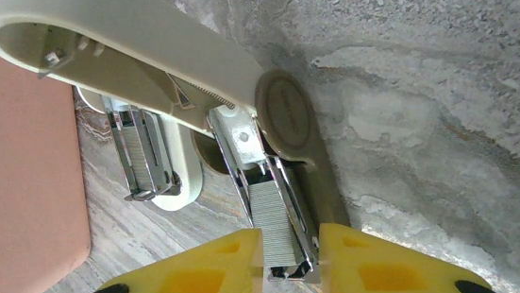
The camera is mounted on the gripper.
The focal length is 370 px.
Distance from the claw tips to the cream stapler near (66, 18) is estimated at 0.070 m.
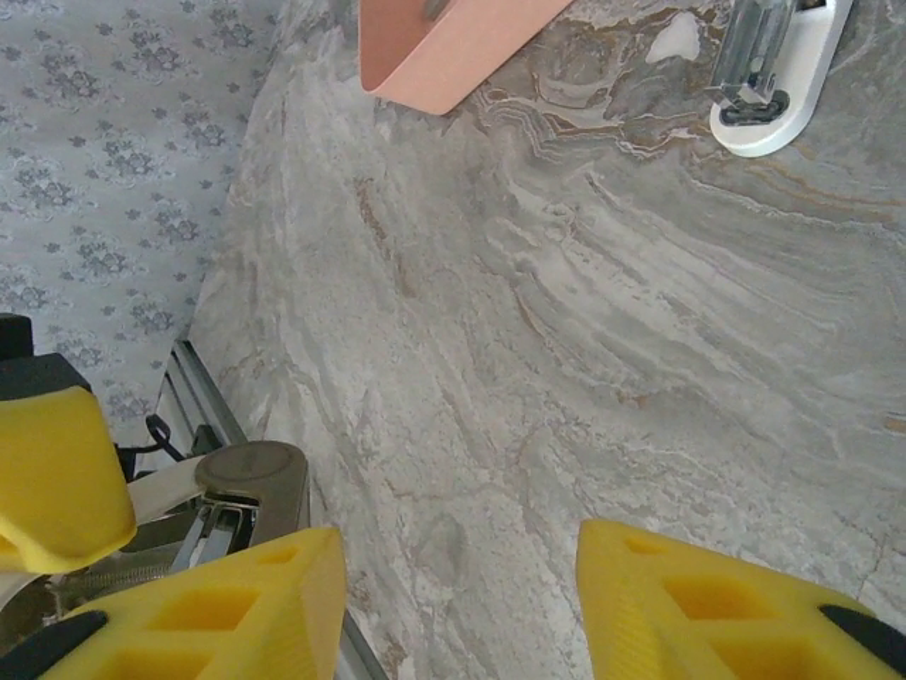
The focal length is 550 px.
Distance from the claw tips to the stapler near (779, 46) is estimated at 0.156 m.
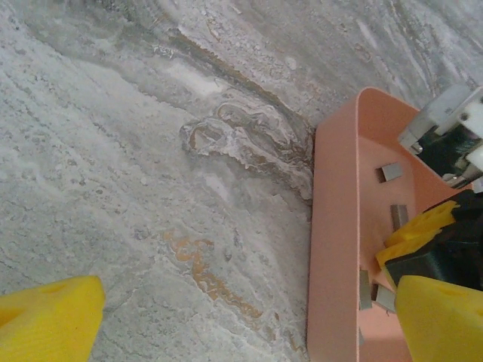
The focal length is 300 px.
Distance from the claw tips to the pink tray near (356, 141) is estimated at 0.114 m.
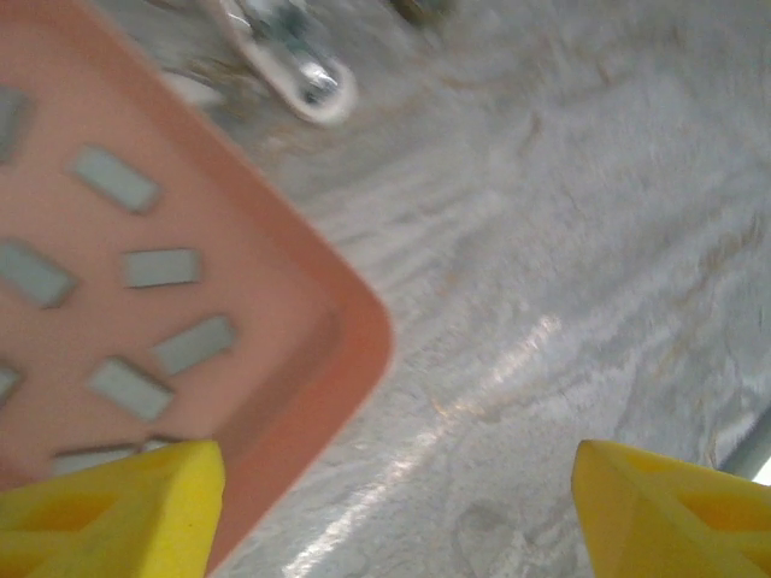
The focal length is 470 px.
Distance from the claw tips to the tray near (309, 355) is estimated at 0.100 m.
